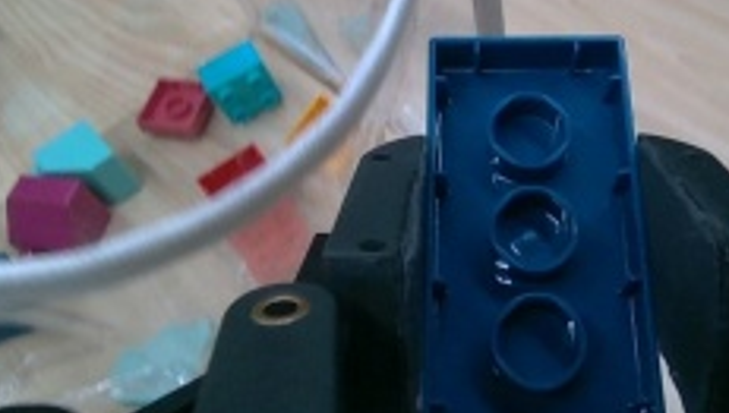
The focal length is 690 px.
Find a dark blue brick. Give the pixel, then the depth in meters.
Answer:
(538, 244), 0.092 meters

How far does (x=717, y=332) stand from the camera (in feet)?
0.22

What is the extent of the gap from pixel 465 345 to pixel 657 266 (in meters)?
0.03

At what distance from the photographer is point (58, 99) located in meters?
0.42

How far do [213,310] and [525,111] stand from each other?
0.25m

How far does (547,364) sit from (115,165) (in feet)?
1.00

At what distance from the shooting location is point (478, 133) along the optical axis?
0.345 feet

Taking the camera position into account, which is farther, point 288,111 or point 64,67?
point 64,67

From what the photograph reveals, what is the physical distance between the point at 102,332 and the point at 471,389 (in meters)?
0.28

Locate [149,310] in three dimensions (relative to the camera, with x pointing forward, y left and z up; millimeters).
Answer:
(332, 94, -46)

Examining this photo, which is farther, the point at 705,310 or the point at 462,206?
the point at 462,206

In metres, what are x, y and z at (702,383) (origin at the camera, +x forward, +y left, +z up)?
(0.072, -0.037, -0.019)

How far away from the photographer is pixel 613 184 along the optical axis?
0.09 metres

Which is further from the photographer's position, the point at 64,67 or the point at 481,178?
the point at 64,67

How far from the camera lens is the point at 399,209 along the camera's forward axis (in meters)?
0.08

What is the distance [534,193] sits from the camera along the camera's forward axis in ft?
0.30

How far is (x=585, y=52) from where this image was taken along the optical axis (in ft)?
0.35

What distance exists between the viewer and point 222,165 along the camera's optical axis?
1.099ft
